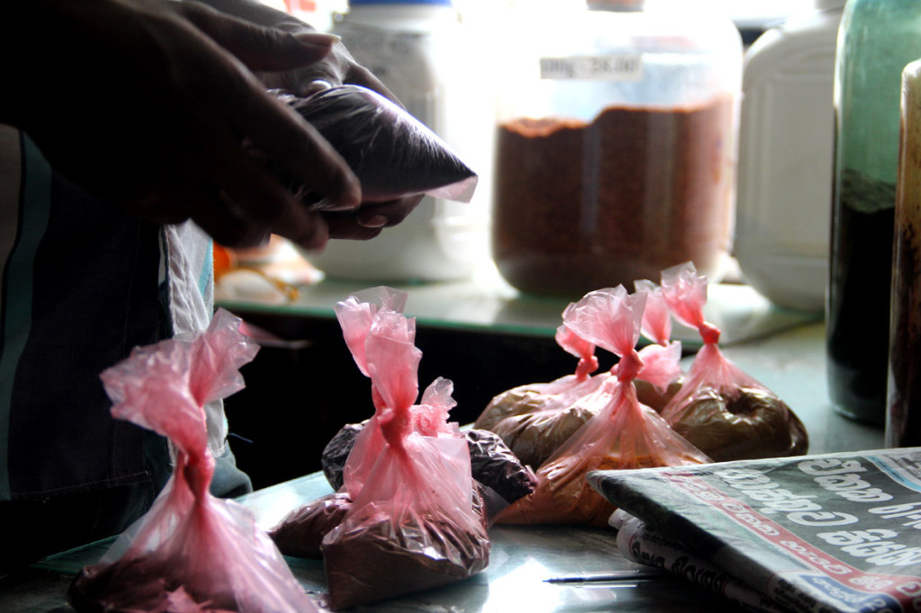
How much does the pink plastic bag at (x=405, y=483) measure along its longest side (centimetres)? Number only. 13.2
Check the length of the label on jar at (x=593, y=67). (in centimetres) Number only. 9.3
What's the spatial distance between the dark plastic bag at (x=384, y=146) and the pink plastic bag at (x=405, y=483) (centimetres)? Number only. 16.3
how long is the brown spice in jar at (x=612, y=196) actually, not in the image
(in centimetres) Number only. 22.9
